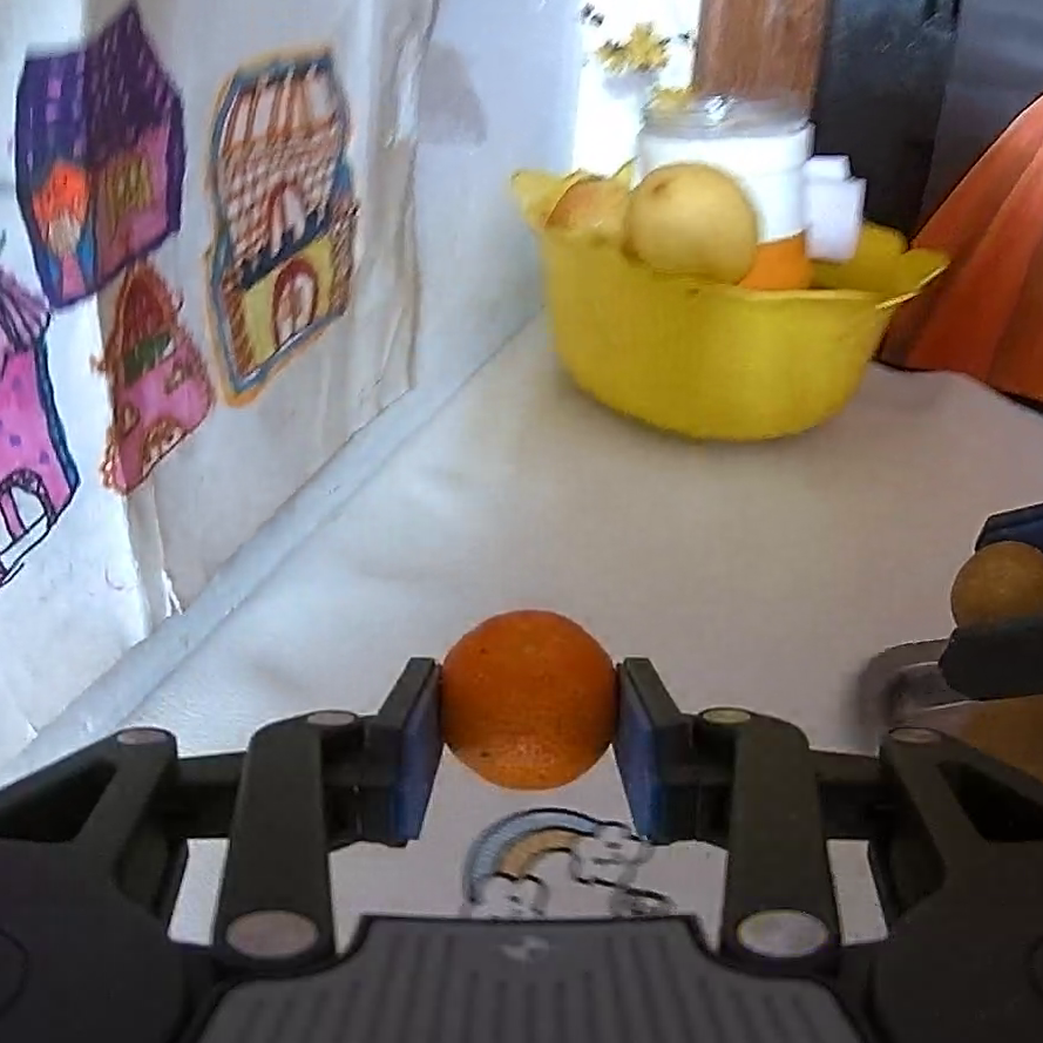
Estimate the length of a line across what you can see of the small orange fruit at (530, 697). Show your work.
Actual span ≈ 3.1 cm
Edge pixels: (530, 609), (530, 792)
Span in the image = 792 − 609 = 183 px
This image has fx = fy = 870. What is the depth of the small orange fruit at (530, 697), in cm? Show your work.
Distance from the camera = focal length × actual span / span in the image = 870 × 3.1 / 183 = 14.7 cm
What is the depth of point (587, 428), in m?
0.421
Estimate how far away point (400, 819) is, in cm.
10.4
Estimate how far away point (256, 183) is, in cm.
24.3
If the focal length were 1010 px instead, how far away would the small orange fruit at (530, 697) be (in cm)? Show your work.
Distance from the camera = focal length × actual span / span in the image = 1010 × 3.1 / 183 = 17.1 cm
